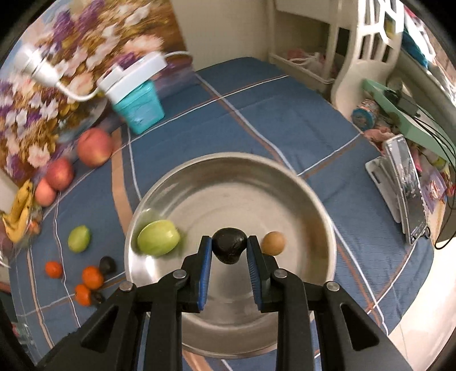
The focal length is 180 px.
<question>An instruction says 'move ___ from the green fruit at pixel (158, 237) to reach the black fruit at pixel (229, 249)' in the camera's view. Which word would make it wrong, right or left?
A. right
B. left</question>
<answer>B.</answer>
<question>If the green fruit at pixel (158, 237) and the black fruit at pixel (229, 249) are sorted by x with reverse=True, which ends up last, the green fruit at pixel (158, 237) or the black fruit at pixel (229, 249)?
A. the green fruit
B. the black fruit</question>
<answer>A.</answer>
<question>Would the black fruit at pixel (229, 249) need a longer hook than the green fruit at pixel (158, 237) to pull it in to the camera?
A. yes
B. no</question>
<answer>B.</answer>
